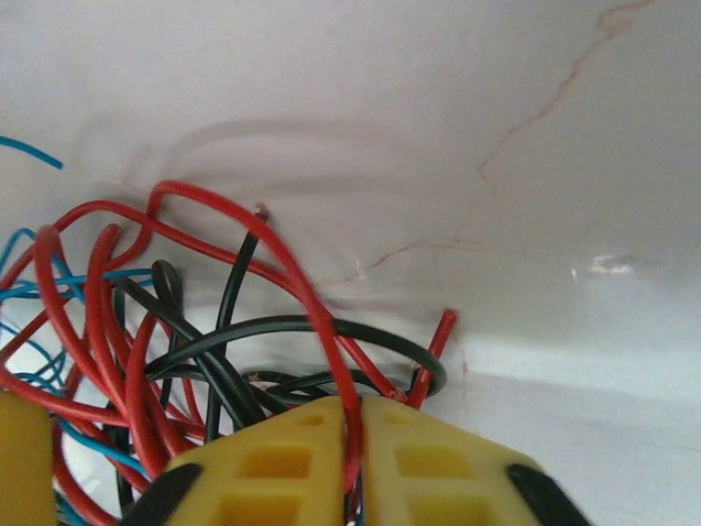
The point at (x=570, y=440) from the point at (x=529, y=286), distance? In inches, please. Return JSON.
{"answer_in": 1.8}

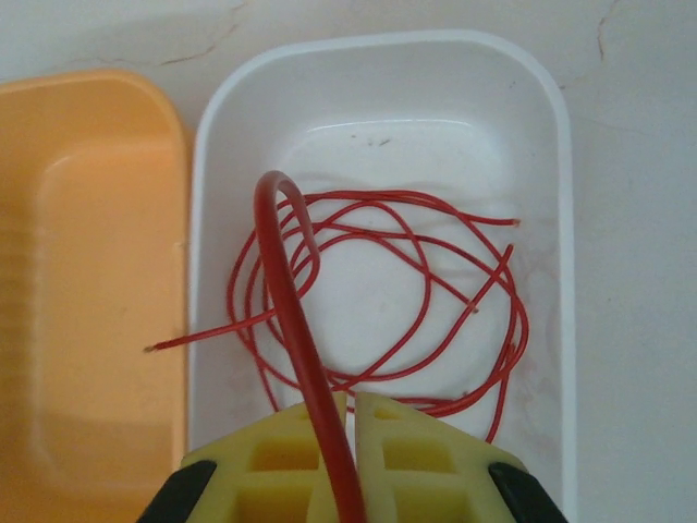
The point at (x=251, y=372) from the point at (x=110, y=381), distance? In inches, please. Return JSON.
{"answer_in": 3.9}

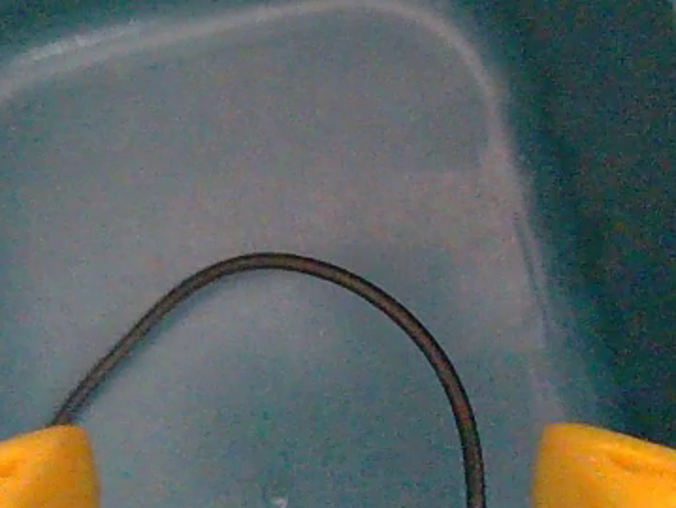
The point at (x=434, y=125) from the point at (x=629, y=454), distance? In inches, please. Return JSON.
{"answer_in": 3.5}

